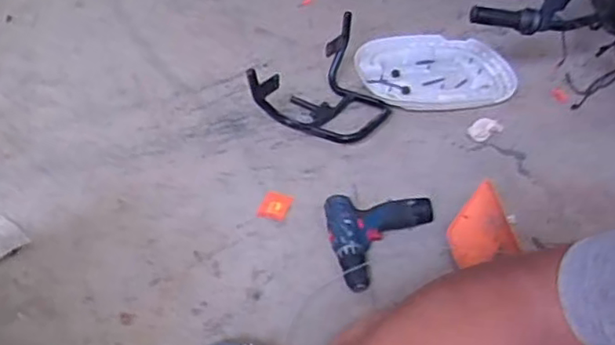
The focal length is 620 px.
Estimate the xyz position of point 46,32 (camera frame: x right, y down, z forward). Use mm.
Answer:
(-650, -349, 1544)

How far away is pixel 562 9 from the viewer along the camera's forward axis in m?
1.300

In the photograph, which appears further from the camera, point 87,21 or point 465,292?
point 87,21

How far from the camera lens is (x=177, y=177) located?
1.197 m

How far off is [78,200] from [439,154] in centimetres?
71.7

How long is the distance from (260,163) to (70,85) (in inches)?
20.02

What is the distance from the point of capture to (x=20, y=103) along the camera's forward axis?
4.343 ft

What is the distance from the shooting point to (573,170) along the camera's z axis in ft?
4.151

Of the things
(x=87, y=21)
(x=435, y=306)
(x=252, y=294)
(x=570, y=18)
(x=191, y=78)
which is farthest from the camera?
(x=87, y=21)

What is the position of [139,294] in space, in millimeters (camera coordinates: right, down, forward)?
(-265, 192, 975)

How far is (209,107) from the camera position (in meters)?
1.398

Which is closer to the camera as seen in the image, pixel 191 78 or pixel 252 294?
pixel 252 294

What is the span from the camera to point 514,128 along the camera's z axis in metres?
1.340

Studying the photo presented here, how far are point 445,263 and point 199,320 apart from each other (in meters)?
0.423

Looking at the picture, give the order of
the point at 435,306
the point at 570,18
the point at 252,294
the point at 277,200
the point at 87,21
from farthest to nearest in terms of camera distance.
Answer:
the point at 87,21
the point at 570,18
the point at 277,200
the point at 252,294
the point at 435,306

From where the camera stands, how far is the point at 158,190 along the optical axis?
1.162 meters

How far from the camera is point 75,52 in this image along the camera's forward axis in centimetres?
151.8

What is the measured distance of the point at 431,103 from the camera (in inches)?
55.13

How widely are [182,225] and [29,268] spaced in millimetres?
253

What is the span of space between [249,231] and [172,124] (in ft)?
1.206

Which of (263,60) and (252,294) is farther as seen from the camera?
(263,60)

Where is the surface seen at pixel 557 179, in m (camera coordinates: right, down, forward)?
(0.501, 0.015, 1.243)

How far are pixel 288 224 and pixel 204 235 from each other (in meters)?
0.156
